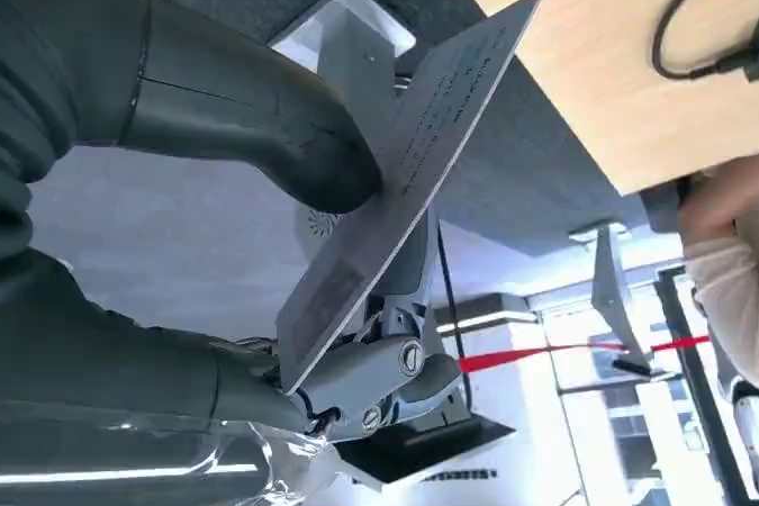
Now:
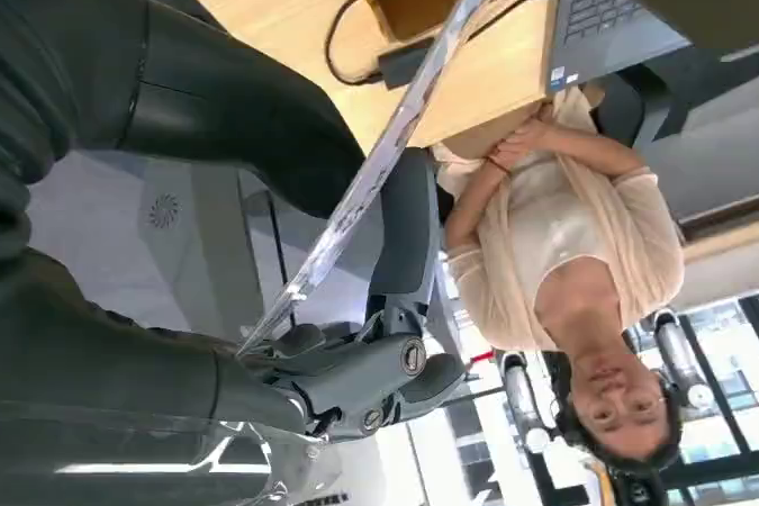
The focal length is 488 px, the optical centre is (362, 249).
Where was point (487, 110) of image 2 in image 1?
out of view
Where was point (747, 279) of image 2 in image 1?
out of view
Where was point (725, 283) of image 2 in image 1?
out of view
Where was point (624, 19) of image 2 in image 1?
out of view
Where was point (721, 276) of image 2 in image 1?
out of view
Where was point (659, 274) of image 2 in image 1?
out of view
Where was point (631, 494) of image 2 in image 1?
out of view
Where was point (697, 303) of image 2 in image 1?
out of view
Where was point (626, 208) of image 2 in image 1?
out of view
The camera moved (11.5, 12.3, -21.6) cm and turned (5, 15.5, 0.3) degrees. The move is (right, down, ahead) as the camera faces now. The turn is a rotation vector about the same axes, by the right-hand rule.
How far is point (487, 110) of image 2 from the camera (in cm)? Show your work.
In image 1: out of view, so can't triangulate
Estimated depth ~ 73.0 cm
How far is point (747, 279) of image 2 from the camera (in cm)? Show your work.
In image 1: out of view, so can't triangulate
Estimated depth ~ 222.6 cm
